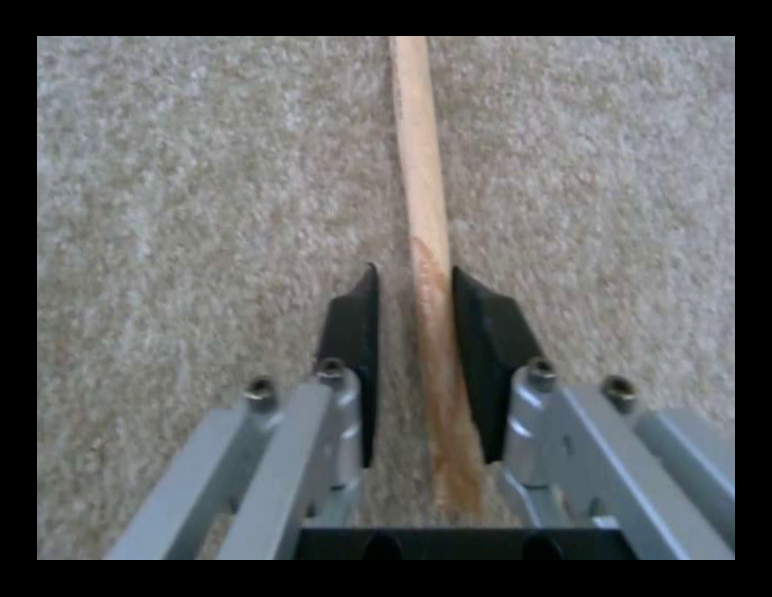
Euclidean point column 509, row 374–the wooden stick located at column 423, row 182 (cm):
6.7
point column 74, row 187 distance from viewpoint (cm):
12.8
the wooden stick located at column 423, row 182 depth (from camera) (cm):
12.9
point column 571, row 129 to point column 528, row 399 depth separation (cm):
8.2
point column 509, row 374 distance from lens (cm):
8.2
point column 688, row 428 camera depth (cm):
6.6
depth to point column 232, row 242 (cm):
12.4
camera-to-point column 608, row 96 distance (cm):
16.8
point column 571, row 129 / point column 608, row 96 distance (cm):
3.0
